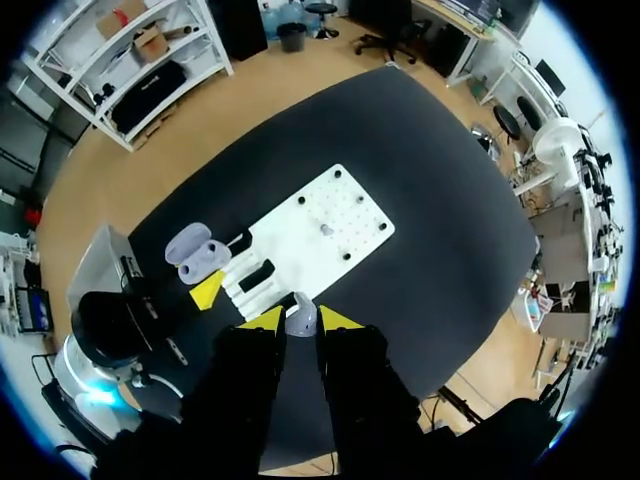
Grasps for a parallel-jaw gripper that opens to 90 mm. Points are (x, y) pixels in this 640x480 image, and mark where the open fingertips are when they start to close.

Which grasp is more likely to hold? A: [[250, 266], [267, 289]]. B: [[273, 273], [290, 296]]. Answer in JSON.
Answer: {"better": "A", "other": "finger_hits_object"}

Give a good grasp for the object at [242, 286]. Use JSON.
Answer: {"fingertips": [[252, 266], [267, 286]]}

